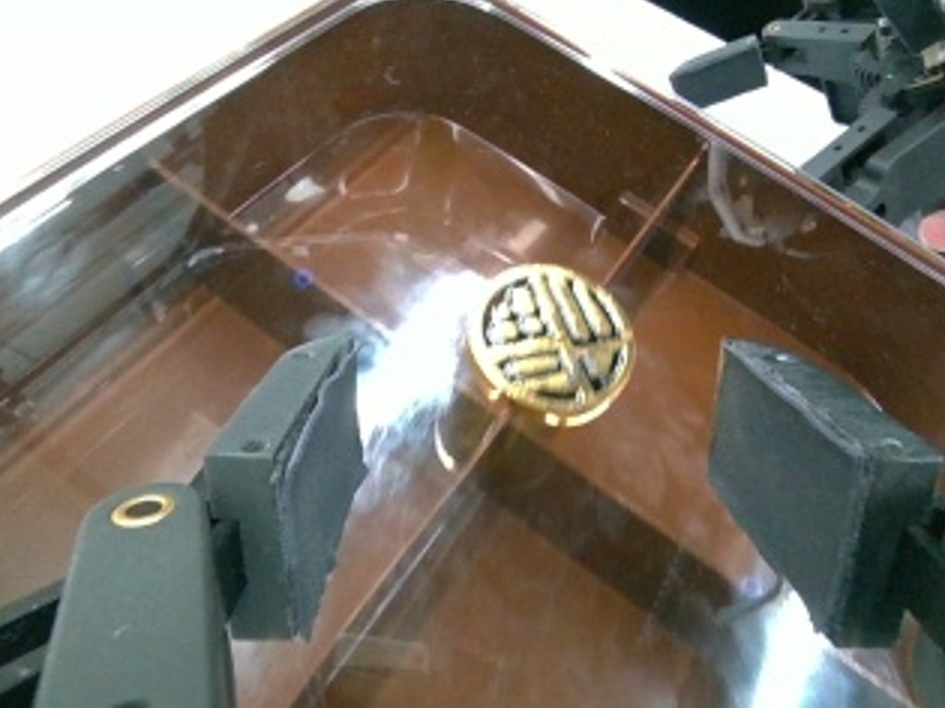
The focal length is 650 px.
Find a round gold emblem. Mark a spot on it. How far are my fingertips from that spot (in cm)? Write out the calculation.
Where the fingertips would meet: at (535, 391), depth ≈ 11.4 cm
Round gold emblem: at (550, 346), depth ≈ 12.1 cm
Ahead = object depth − fingertip depth = 12.1 − 11.4 = 0.7 cm
Right of the fingertips ≈ 0.3 cm
Down from the fingertips ≈ -0.8 cm
Straight-line distance = √(ahead² + right² + down²) = √(0.7² + 0.3² + (-0.8)²) = 1.1 cm
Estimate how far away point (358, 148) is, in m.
0.256
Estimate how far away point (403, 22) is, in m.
0.235
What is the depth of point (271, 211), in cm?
23.6
